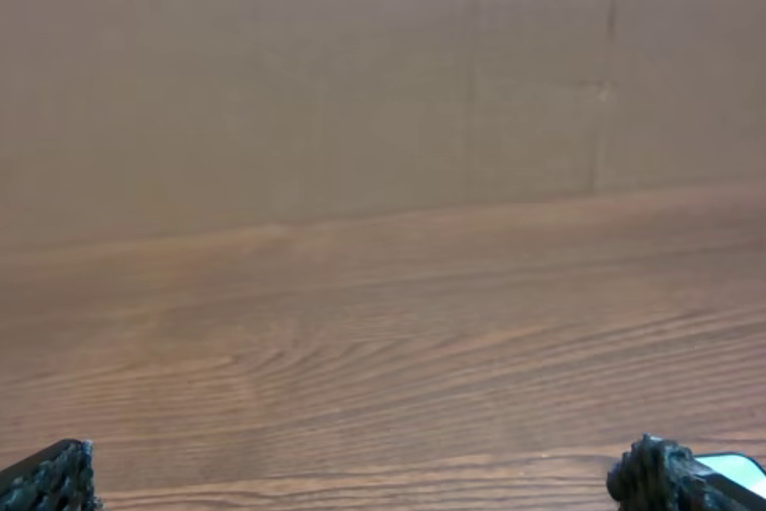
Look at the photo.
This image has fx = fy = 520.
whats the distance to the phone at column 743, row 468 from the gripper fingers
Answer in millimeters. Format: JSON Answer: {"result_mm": 276}
